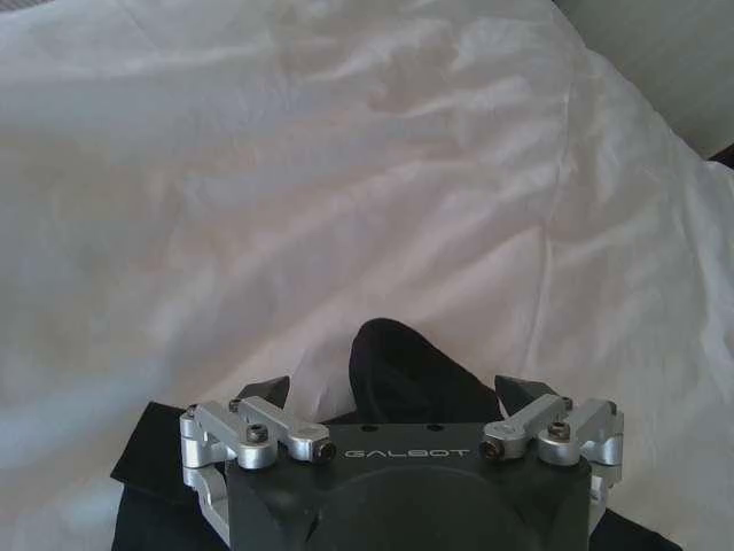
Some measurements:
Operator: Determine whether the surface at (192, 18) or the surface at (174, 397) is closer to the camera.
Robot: the surface at (174, 397)
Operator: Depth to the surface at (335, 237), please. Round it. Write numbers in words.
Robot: thirty-six centimetres
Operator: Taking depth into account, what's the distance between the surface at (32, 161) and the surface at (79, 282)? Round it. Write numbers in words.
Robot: seven centimetres
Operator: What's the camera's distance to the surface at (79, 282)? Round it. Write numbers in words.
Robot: twenty-three centimetres
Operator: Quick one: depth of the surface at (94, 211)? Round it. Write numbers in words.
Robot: twenty-five centimetres
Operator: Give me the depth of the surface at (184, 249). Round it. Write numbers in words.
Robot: twenty-eight centimetres
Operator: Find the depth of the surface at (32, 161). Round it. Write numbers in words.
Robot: twenty-four centimetres
